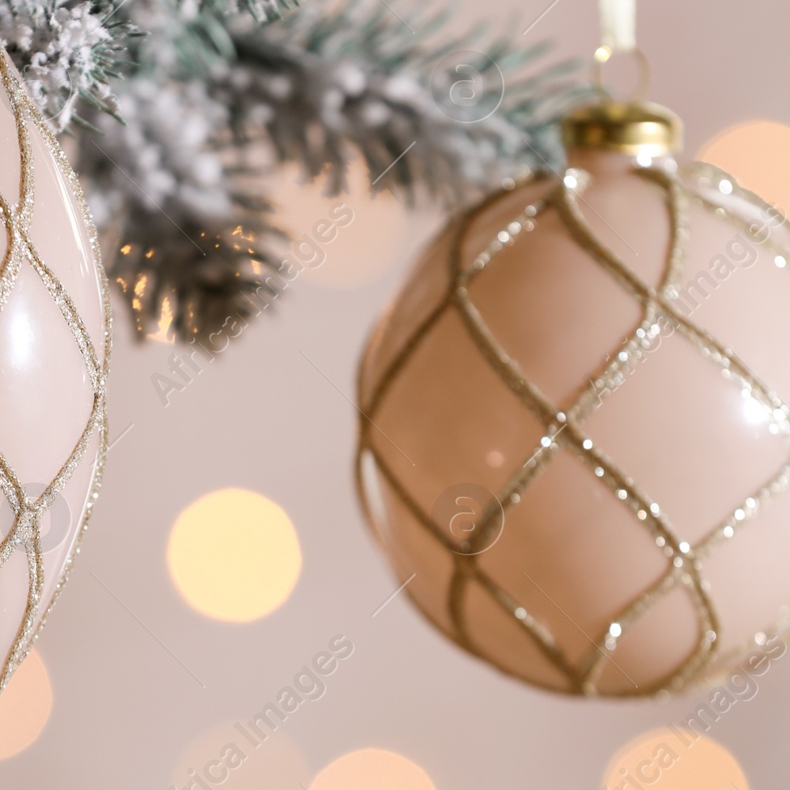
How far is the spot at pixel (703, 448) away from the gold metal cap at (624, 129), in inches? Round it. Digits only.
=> 2
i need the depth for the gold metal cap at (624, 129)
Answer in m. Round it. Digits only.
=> 0.31
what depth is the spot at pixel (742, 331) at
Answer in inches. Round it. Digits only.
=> 12
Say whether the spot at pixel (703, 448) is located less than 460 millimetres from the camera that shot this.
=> yes
